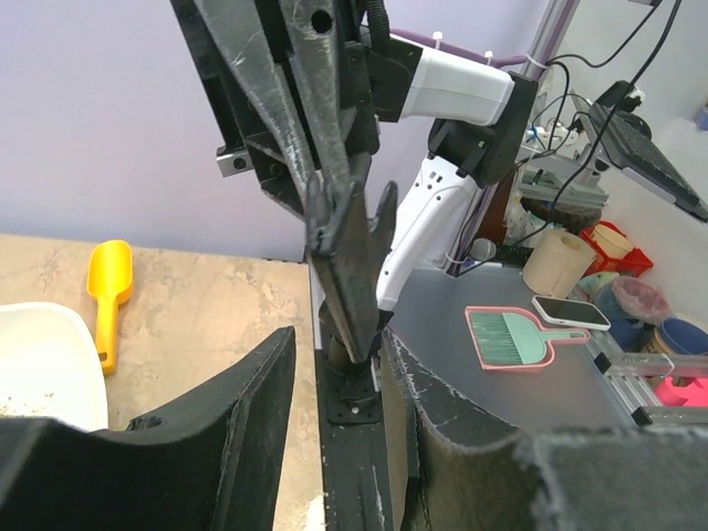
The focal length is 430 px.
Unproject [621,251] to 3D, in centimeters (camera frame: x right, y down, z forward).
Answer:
(155.2, -10.4, 255.2)

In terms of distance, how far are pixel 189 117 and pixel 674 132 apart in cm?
281.6

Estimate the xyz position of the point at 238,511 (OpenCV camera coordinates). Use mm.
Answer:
(-22, 43, 77)

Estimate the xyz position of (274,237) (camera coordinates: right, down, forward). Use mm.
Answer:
(-165, -61, 826)

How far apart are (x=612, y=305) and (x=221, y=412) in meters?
2.277

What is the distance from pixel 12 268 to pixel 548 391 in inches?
33.70

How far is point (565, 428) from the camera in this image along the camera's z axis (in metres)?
0.638

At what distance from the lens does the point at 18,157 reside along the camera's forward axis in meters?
0.674

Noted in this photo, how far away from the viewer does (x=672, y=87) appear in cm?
235.4

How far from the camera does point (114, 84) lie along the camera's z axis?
2.063ft

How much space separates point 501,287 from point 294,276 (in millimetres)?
429

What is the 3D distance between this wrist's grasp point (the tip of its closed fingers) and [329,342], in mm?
521

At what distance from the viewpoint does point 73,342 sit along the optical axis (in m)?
0.510

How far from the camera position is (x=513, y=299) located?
2.859 ft

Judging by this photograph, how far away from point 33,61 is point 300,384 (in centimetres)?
58.8

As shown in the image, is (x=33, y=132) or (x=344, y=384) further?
(x=33, y=132)

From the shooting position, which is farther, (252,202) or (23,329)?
(252,202)

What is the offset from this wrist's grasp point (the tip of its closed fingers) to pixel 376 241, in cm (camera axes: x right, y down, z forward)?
(1.3, -3.2, -2.4)

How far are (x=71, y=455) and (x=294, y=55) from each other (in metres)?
0.145

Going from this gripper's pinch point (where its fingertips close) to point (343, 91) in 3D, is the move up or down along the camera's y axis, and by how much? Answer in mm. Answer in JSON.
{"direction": "up", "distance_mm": 100}

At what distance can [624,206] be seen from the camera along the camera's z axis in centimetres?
278.5

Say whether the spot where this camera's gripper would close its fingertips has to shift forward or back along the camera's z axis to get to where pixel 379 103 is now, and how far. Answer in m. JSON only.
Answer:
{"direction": "forward", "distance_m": 0.148}

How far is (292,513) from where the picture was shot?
0.469 meters

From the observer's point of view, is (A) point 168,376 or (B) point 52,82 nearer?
(A) point 168,376

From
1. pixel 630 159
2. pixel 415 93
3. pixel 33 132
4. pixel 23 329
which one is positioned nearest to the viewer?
pixel 415 93

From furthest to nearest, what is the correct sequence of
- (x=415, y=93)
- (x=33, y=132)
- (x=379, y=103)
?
(x=33, y=132), (x=415, y=93), (x=379, y=103)

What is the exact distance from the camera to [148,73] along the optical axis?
0.627m
